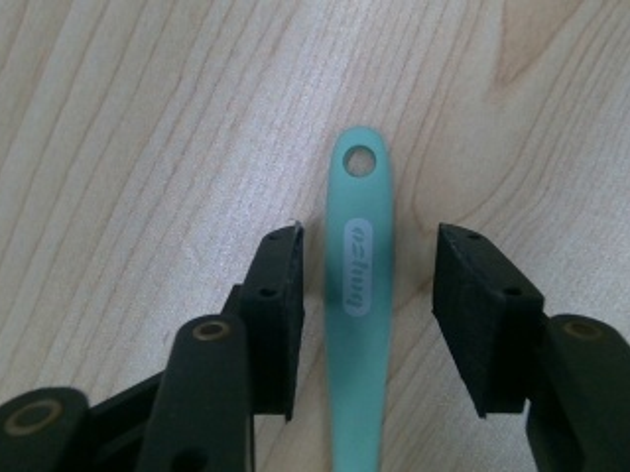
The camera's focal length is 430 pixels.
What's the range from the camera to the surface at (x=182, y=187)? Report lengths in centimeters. 11.7 centimeters
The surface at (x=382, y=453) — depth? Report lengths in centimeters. 12.0 centimeters
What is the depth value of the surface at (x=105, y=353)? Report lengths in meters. 0.124 meters
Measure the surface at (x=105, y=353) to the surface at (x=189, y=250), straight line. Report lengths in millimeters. 40 millimeters
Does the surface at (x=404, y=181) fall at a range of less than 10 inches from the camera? yes
